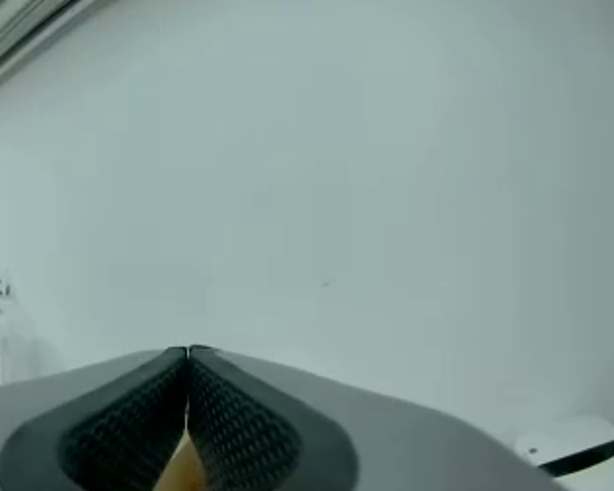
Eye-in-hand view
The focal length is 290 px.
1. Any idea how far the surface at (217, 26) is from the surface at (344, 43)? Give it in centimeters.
About 48 cm.
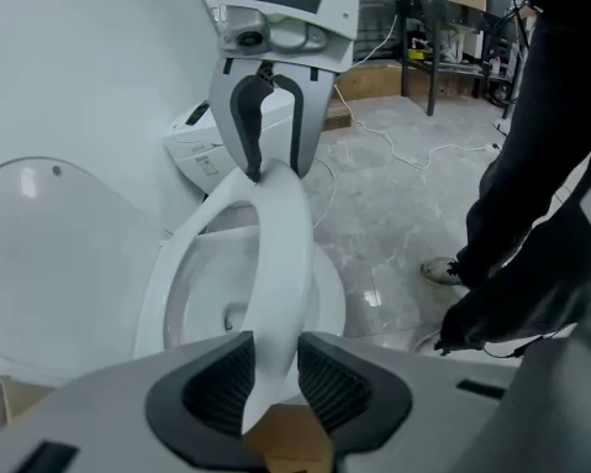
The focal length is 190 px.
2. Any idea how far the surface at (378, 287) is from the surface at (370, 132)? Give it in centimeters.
About 102 cm.
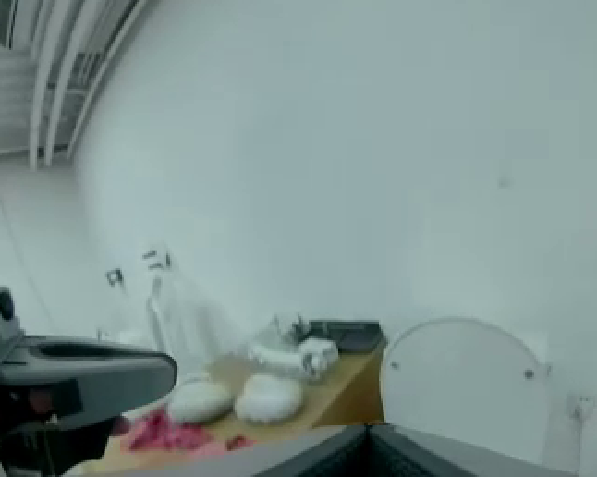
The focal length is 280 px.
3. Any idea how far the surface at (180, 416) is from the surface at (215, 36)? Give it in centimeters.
About 131 cm.
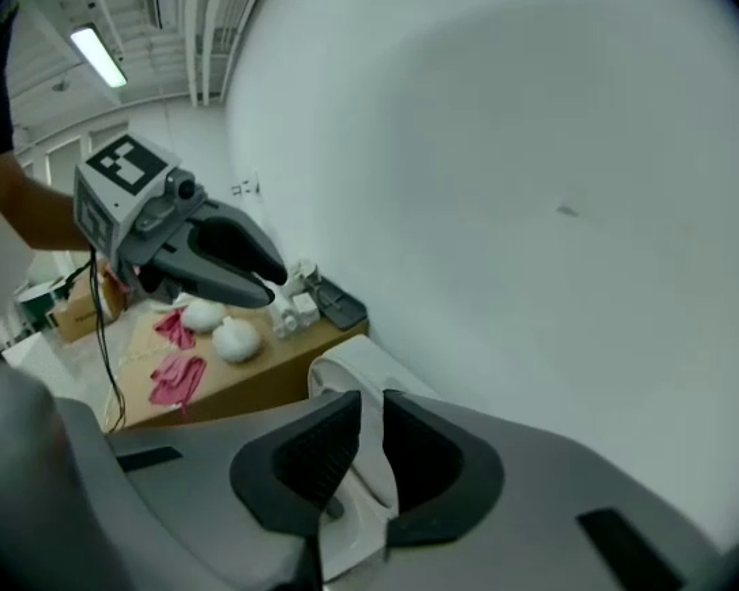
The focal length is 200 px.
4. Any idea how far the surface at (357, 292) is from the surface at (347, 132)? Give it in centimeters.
About 45 cm.
